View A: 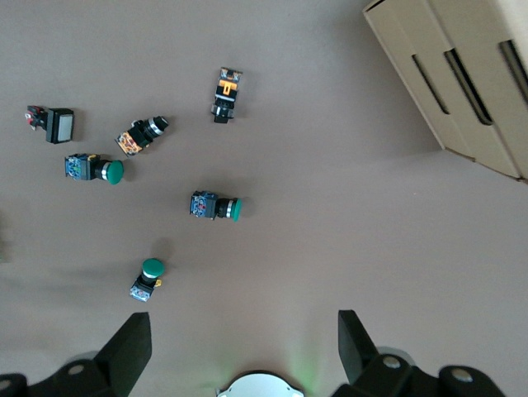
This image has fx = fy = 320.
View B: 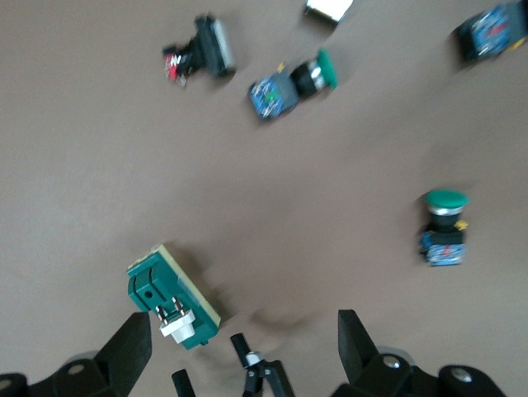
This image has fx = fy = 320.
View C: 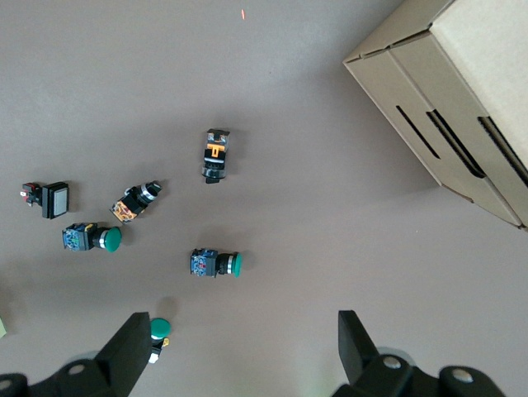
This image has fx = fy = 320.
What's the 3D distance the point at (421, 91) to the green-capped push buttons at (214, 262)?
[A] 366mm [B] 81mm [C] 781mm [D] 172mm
[A] 366mm

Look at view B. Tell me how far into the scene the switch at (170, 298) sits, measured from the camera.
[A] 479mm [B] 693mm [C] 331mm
[C] 331mm

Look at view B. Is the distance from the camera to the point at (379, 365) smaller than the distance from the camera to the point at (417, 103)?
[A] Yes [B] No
[A] Yes

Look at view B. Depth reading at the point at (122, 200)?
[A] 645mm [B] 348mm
[B] 348mm

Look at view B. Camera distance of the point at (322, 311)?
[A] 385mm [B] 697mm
[A] 385mm

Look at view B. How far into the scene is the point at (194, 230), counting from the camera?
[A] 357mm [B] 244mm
[A] 357mm

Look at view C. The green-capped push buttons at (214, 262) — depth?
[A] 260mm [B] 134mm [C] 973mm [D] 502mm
[D] 502mm

